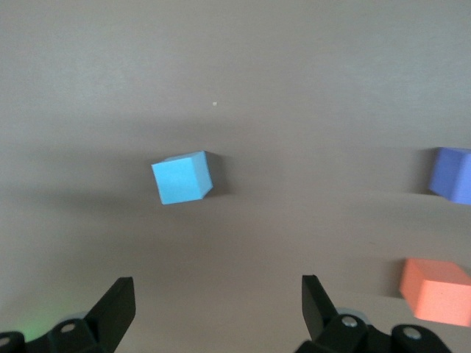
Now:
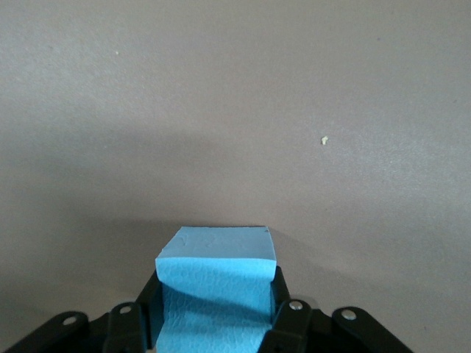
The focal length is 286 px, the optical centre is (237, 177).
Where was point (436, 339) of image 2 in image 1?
[289, 179]
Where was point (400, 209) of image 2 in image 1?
[257, 122]
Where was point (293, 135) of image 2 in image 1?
[201, 101]
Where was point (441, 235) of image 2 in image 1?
[278, 130]
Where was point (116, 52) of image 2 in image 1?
[122, 84]
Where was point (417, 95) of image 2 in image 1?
[250, 69]
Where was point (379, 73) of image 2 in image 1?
[230, 63]
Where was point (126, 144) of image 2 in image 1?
[137, 122]
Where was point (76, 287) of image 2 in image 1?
[134, 186]
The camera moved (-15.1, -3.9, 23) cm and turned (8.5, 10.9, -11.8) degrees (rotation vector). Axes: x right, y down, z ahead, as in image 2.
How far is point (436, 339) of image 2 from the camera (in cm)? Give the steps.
In image 1: (289, 179)
Lens distortion: small
With the camera's turn undone = (289, 179) rotated by (-8.5, -10.9, 11.8) degrees = (229, 226)
Parallax in x = 229 - 436 = -207 px
Pixels from centre = 229 - 237 = -8 px
Depth = (focal length * move right - pixels from centre * move ahead) / parallax = (286 * (-15.1) - (-8) * 23) / (-207) = (-4318.6 - (-184)) / (-207) = -4134.6 / (-207) = 20.0 cm
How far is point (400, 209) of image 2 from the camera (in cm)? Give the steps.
In image 1: (257, 122)
Lens distortion: small
With the camera's turn undone = (257, 122) rotated by (-8.5, -10.9, 11.8) degrees = (209, 164)
Parallax in x = 209 - 400 = -191 px
Pixels from centre = 209 - 237 = -28 px
Depth = (focal length * move right - pixels from centre * move ahead) / parallax = (286 * (-15.1) - (-28) * 23) / (-191) = (-4318.6 - (-644)) / (-191) = -3674.6 / (-191) = 19.2 cm
